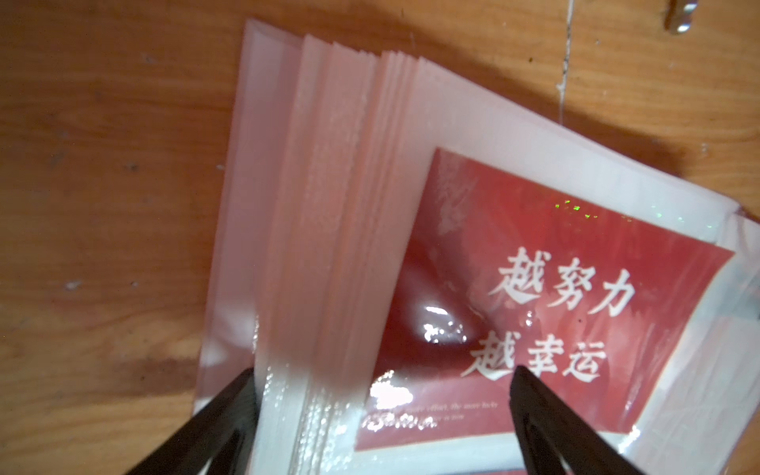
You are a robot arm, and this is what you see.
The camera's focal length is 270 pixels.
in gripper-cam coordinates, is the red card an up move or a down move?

Up

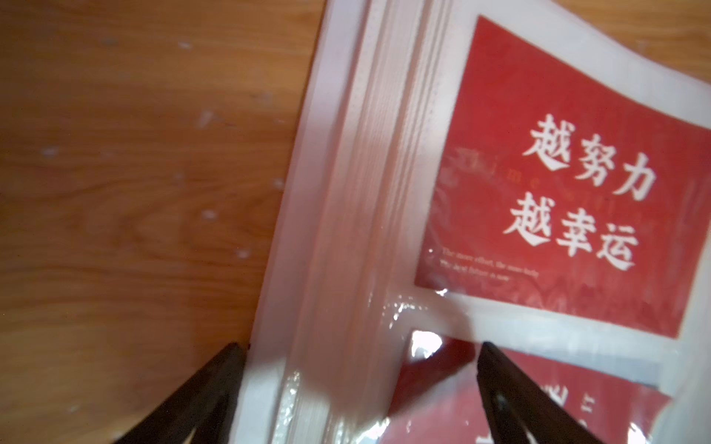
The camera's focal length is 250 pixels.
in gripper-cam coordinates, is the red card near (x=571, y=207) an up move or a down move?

Up

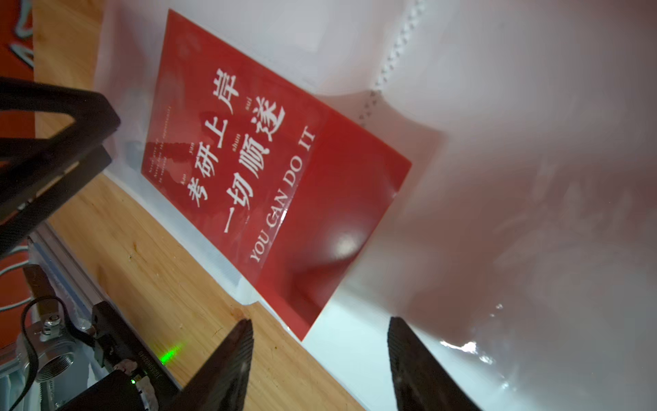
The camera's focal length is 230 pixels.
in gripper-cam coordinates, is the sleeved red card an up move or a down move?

Up

